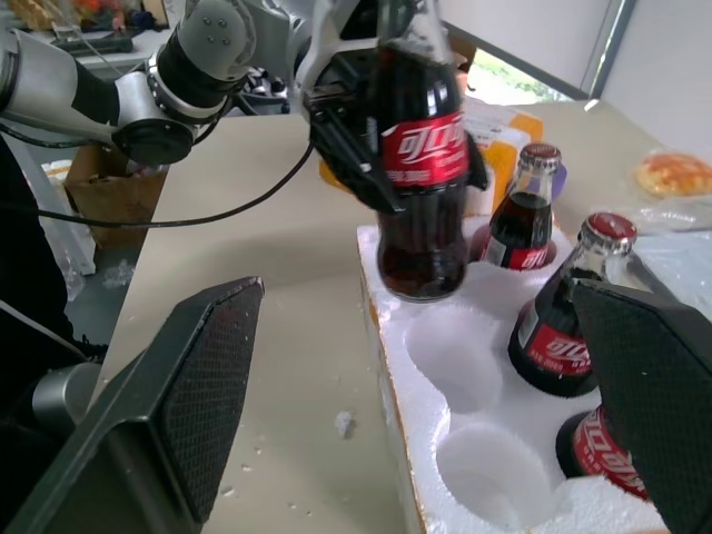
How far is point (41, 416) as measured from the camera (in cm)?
45.0

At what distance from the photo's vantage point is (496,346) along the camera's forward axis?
0.311 m

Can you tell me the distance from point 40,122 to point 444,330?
1.118 ft

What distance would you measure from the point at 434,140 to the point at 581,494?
0.187 m

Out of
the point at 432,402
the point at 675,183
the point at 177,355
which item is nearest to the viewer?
the point at 177,355

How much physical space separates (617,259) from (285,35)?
0.796 ft

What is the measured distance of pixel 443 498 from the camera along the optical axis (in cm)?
21.2

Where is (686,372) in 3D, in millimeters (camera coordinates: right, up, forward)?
(51, -16, 65)

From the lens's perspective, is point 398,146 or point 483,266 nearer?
point 398,146

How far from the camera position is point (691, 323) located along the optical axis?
70 mm

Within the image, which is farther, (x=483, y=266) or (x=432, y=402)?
(x=483, y=266)

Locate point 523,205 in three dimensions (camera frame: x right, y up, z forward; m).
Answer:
(0.129, 0.046, 0.329)

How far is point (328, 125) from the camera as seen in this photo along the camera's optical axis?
223 millimetres

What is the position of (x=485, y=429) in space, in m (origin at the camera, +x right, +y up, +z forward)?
(0.084, -0.102, 0.273)

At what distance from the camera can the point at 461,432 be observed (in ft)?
0.890

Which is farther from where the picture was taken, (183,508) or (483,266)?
(483,266)

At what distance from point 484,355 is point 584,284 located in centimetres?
22.5

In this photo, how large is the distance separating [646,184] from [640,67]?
0.391 metres

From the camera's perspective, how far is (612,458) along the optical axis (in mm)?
219

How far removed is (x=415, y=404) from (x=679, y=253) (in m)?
0.403

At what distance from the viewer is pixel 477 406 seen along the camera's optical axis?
0.286 meters

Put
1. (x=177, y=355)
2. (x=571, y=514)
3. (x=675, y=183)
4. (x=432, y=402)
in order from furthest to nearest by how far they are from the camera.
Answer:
(x=675, y=183) > (x=432, y=402) > (x=571, y=514) > (x=177, y=355)

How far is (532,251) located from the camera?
339 mm
